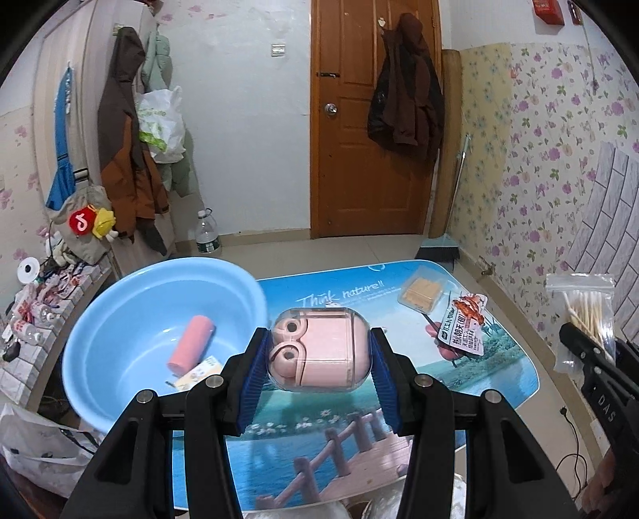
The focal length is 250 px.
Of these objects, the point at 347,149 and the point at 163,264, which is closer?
the point at 163,264

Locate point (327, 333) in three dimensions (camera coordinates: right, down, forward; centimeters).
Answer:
(0.4, 2.8, 10.4)

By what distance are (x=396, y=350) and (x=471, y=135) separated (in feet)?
5.27

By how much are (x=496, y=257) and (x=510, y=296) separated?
0.25 m

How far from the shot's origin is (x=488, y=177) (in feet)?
3.79

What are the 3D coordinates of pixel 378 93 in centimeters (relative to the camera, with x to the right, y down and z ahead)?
(36.7, -108.7, 118.7)

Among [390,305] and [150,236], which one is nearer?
[390,305]

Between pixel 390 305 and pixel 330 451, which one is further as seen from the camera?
pixel 390 305

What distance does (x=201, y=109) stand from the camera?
3.783 ft

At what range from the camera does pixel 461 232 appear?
151.3 centimetres

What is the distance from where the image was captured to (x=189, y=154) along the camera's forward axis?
1.30 meters

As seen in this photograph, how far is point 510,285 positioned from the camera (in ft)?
3.55

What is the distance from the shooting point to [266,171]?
4.841ft

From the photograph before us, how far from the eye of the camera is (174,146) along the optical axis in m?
0.88

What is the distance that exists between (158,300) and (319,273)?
290 mm

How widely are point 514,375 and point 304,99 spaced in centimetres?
159.9

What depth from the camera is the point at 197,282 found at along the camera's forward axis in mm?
314
